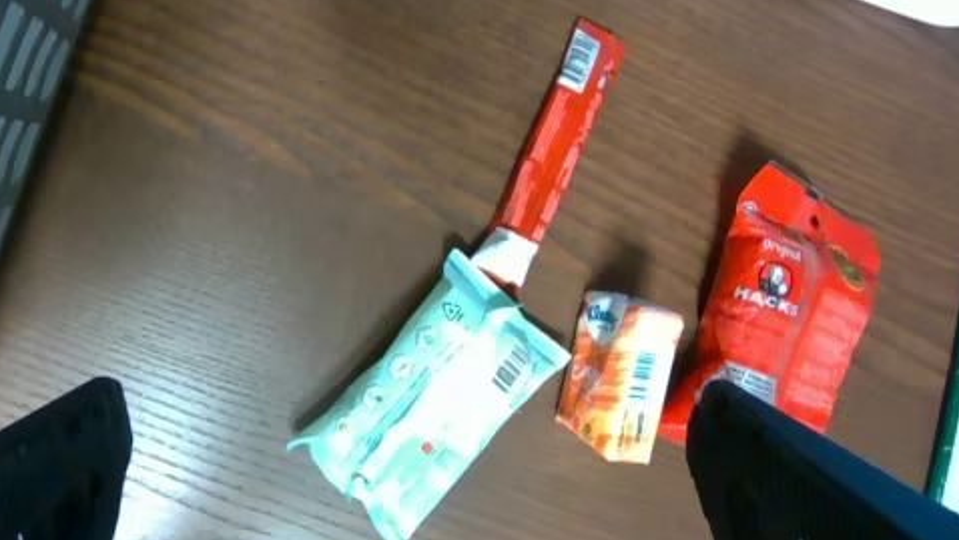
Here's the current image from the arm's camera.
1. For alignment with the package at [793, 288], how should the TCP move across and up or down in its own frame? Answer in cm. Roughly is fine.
Move 20 cm to the right and 12 cm down.
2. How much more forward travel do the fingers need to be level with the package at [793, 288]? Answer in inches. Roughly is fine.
Still 8 in.
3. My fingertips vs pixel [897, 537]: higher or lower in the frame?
The fingertips are higher in the frame.
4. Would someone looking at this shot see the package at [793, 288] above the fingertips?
Yes.
